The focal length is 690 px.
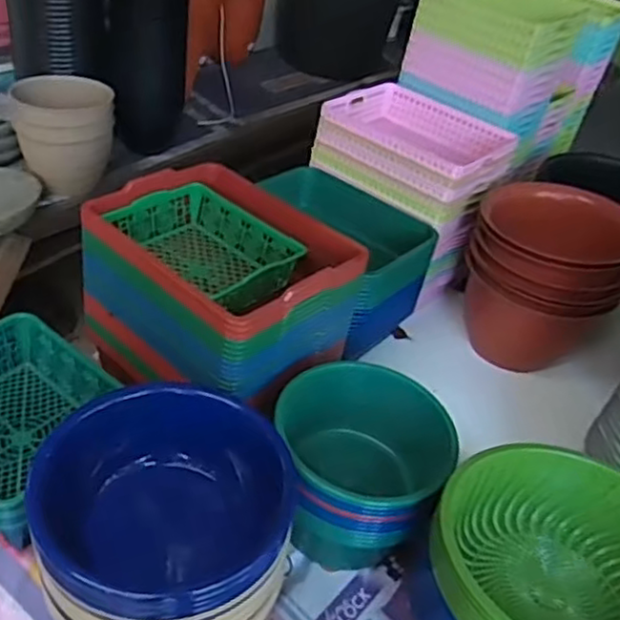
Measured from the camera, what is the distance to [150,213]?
46.20 inches

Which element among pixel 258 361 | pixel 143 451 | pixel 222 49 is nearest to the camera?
pixel 143 451

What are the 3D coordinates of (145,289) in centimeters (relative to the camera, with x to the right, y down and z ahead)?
(-25.2, -3.1, 103.6)

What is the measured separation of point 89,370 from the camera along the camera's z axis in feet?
3.631

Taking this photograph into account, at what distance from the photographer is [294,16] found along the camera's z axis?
2414 mm

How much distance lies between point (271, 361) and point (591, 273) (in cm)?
61.3

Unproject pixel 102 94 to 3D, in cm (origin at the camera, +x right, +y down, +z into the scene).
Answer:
(-47.8, -49.5, 156.2)

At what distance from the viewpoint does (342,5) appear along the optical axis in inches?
92.30

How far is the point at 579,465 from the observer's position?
0.973m

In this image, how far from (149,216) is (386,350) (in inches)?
23.44

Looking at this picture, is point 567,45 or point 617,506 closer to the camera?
point 617,506

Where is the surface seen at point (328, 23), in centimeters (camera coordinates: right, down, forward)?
(5.6, -97.1, 239.2)

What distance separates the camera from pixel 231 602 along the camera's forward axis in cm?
82.8

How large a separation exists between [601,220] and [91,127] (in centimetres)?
109.8

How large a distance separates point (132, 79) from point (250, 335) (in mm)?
1043

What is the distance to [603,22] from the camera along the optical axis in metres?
1.585

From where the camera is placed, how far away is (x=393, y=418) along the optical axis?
1.058 metres

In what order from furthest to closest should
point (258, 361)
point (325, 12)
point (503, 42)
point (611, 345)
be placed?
point (325, 12), point (611, 345), point (503, 42), point (258, 361)

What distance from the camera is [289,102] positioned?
219.1 centimetres

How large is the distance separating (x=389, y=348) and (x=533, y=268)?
0.338m

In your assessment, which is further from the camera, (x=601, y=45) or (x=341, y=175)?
(x=601, y=45)

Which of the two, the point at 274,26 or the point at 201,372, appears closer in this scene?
the point at 201,372

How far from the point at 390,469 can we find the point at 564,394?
54.7 centimetres
